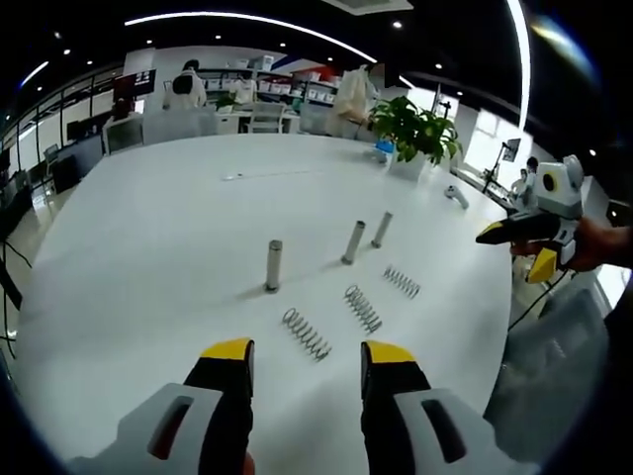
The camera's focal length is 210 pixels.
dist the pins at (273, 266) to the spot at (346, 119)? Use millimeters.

About 1505 millimeters.

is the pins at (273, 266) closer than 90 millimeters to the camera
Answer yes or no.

No.

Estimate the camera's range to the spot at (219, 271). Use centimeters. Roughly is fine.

About 21 centimeters.

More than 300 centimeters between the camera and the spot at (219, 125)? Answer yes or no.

No.

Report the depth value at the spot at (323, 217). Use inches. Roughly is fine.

About 14 inches.

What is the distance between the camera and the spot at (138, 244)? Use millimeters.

About 212 millimeters.

